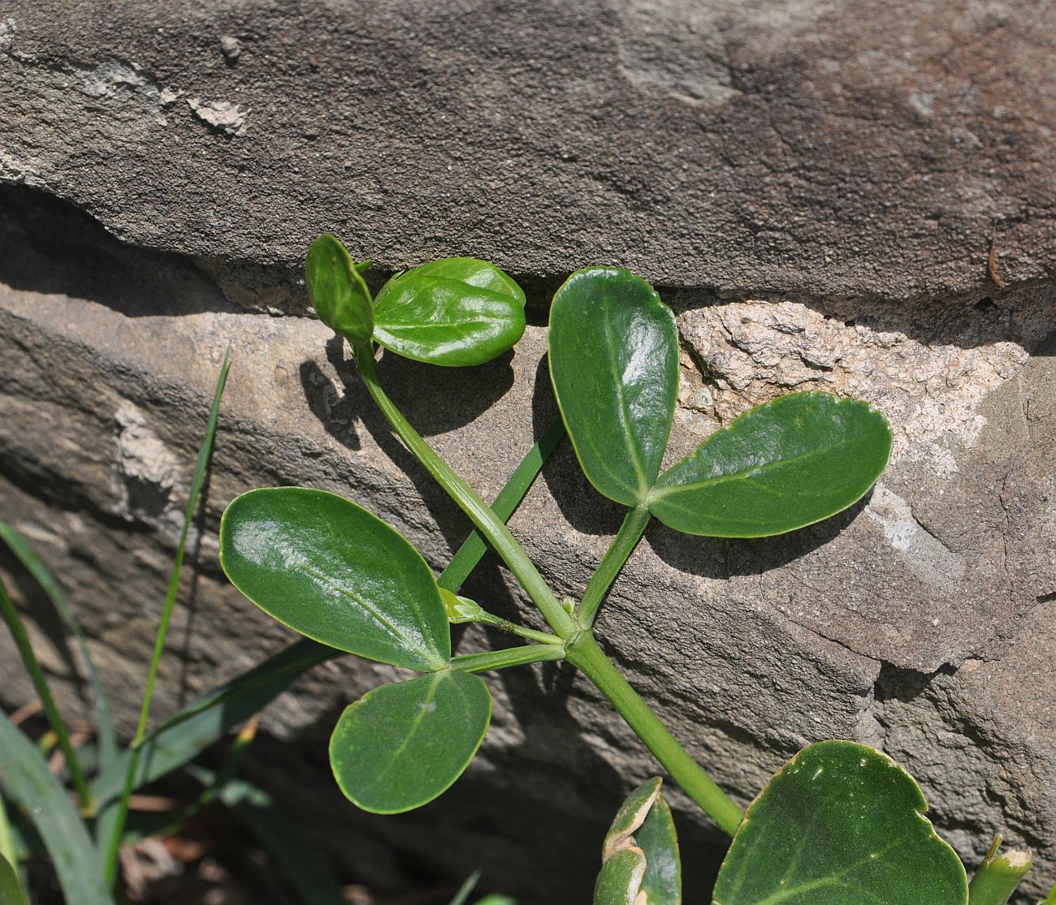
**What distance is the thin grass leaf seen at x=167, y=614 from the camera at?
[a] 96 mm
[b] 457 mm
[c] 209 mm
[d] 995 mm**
[c] 209 mm

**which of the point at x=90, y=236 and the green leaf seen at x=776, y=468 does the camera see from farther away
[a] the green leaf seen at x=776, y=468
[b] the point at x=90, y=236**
[b] the point at x=90, y=236

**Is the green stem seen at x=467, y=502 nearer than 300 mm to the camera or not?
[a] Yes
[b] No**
[a] Yes

